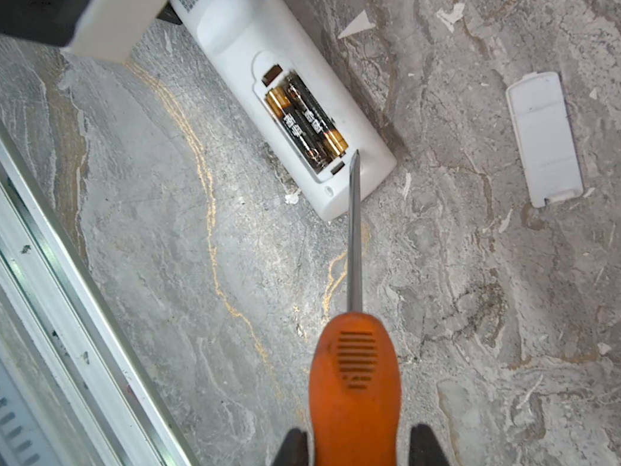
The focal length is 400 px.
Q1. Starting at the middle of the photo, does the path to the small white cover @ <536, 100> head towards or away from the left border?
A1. away from

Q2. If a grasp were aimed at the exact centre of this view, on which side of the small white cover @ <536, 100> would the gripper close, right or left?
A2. left

